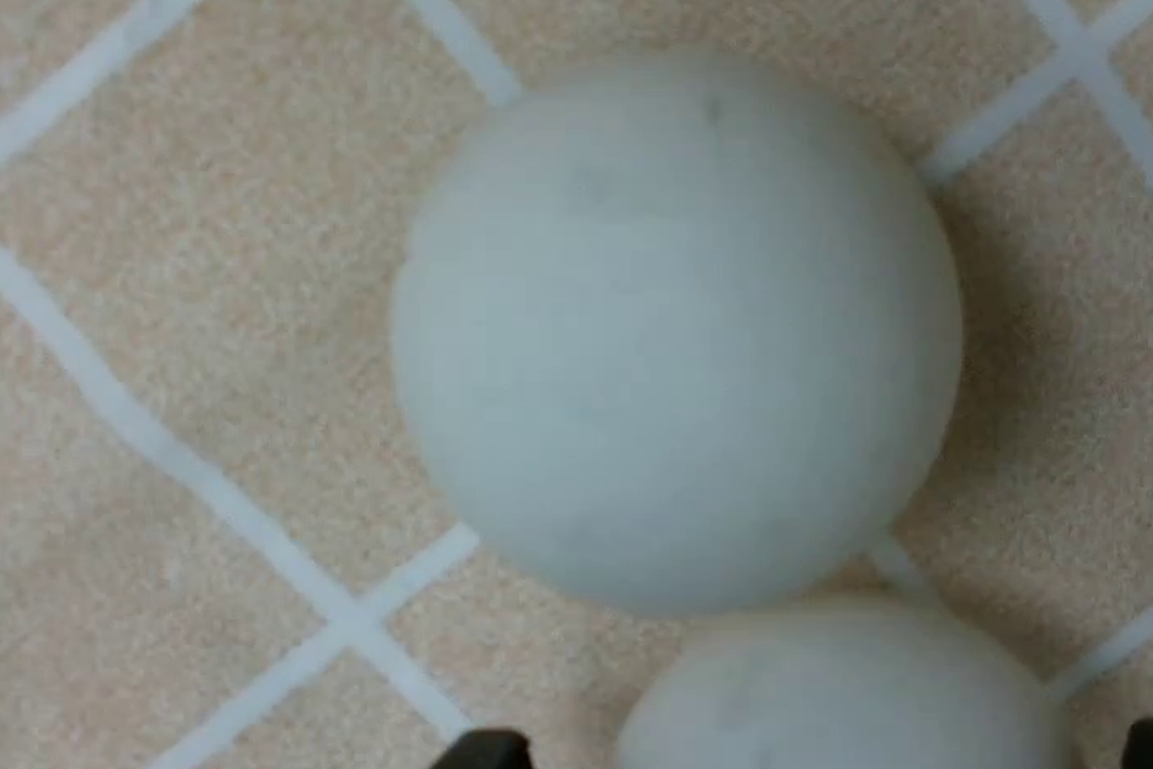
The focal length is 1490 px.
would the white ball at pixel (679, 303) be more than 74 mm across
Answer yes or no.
No
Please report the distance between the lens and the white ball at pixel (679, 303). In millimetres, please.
~92 mm
